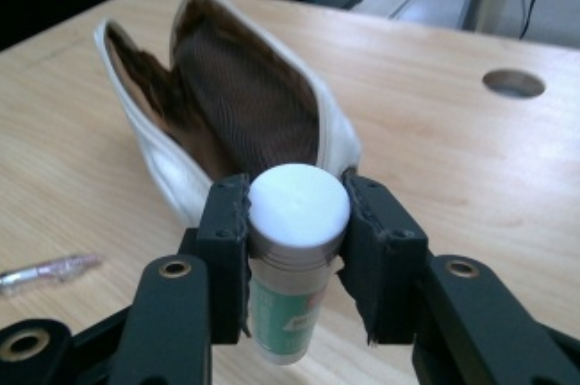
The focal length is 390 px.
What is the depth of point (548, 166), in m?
0.273
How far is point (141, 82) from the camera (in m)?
0.308
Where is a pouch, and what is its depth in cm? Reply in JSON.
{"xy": [236, 113], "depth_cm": 24.0}
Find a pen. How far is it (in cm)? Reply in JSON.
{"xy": [63, 268], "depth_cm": 24.6}
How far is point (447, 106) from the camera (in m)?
0.332
